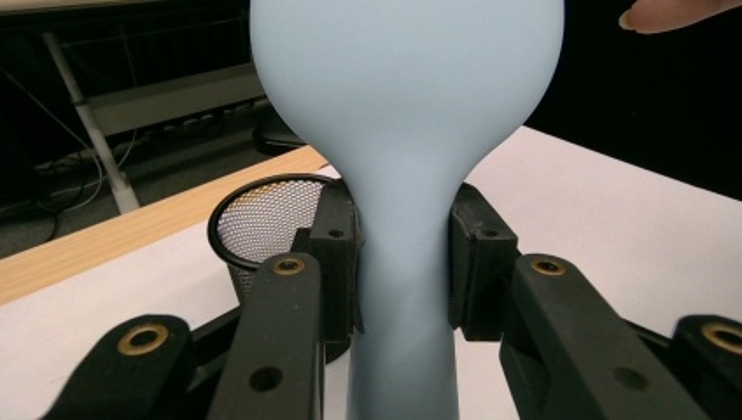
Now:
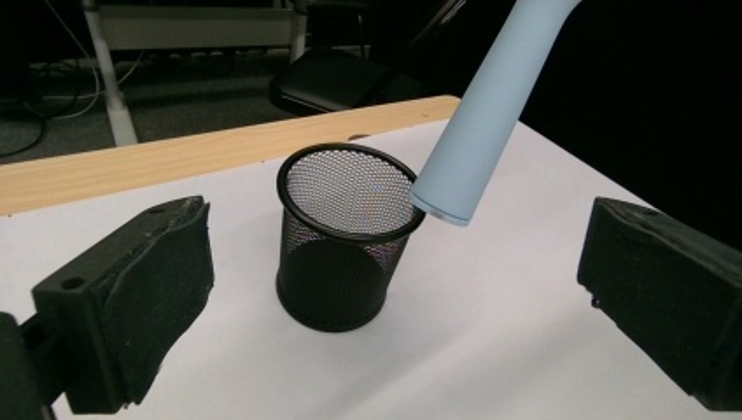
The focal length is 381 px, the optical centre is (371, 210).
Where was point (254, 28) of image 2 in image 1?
[235, 86]
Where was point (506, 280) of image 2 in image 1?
hidden
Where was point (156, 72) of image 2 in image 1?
[154, 147]
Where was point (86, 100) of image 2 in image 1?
[92, 187]
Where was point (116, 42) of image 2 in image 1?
[109, 128]
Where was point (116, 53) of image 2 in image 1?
[111, 138]
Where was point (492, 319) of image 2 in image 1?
hidden
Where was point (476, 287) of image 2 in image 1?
hidden
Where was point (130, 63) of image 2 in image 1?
[127, 144]
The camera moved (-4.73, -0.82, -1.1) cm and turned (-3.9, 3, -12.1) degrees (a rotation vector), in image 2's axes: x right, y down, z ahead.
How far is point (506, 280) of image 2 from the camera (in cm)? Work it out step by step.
Match in image 1: hidden, so can't triangulate
Depth ≈ 32.8 cm
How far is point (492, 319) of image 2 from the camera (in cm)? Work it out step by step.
Match in image 1: hidden, so can't triangulate
Depth ≈ 29.5 cm
